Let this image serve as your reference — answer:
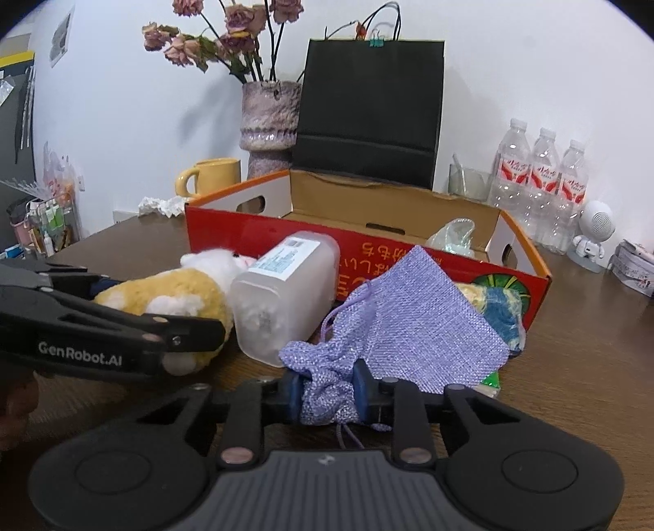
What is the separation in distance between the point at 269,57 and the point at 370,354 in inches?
28.99

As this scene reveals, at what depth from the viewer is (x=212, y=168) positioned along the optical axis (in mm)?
503

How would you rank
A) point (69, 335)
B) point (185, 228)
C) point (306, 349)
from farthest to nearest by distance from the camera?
point (185, 228) → point (306, 349) → point (69, 335)

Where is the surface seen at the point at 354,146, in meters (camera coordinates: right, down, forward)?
(0.045, -0.260, 0.484)

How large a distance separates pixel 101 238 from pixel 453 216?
21.54 inches

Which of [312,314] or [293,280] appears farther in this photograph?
[312,314]

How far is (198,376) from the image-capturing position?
183 millimetres

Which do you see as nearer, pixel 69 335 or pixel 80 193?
pixel 69 335

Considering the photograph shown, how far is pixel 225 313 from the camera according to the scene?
0.177 metres

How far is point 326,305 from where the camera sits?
0.221 meters

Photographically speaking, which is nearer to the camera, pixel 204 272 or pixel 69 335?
pixel 69 335

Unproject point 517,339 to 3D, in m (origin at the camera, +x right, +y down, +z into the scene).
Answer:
(0.126, 0.030, 0.174)

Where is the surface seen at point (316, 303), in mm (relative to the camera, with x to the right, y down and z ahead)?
(-8, 5, 203)

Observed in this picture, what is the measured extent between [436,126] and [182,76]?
0.763 meters

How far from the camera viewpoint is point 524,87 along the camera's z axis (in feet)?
1.265

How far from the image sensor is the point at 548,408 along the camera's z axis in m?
0.168

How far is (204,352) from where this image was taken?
0.534ft

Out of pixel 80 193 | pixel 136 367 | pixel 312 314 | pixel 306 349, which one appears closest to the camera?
pixel 136 367

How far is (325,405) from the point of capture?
123 mm

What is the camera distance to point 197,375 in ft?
0.600

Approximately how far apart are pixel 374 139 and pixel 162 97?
0.757 metres

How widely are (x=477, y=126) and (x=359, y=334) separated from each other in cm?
54.3

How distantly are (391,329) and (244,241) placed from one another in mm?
158
